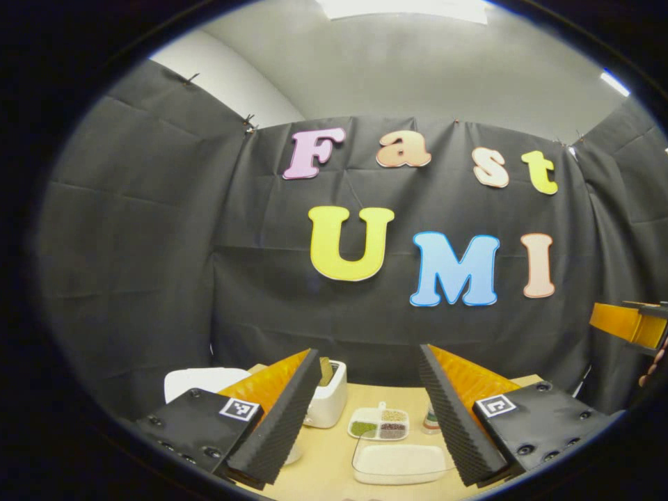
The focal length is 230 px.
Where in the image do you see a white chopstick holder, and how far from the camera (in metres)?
(328, 403), 0.441 metres

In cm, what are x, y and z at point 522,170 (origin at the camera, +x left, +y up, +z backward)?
(-90.0, 46.1, -72.4)

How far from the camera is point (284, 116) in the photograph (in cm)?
211.6

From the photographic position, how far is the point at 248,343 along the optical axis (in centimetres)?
92.6

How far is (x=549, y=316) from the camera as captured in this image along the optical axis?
1.916ft

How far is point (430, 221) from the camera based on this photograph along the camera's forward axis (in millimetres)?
826

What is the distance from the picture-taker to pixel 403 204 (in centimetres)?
87.5

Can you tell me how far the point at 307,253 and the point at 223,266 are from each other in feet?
1.493

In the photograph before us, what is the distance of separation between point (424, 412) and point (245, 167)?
1485mm

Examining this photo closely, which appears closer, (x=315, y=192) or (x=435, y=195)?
(x=435, y=195)

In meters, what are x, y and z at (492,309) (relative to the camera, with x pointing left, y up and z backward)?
(-0.618, -0.269, -0.685)

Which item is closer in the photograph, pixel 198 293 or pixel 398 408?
pixel 398 408

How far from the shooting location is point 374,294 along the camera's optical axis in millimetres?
837

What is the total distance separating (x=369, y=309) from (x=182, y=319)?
0.853 meters

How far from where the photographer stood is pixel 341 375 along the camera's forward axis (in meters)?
0.548

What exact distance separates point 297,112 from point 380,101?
1068 millimetres

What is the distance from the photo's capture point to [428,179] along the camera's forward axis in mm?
857

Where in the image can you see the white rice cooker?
(203, 381)

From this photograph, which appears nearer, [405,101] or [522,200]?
[522,200]

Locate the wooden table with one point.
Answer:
(329, 452)
